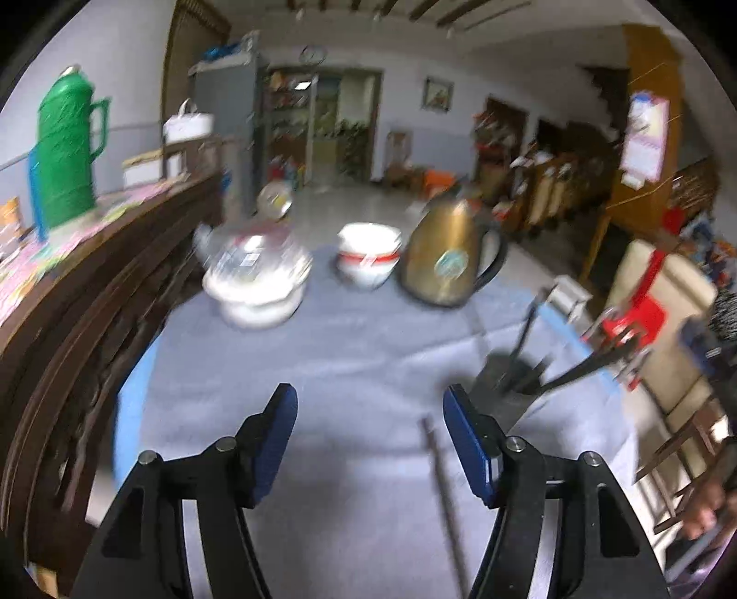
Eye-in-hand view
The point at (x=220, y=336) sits 17.0in from the camera.
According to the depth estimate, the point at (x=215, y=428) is 11.7in from the camera.
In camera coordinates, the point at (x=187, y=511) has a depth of 8.1in.
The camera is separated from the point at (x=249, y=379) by 14.6in.
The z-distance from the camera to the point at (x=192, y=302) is 19.4in.
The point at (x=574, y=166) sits 93.8in from the camera.
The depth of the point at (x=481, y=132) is 154.0in.
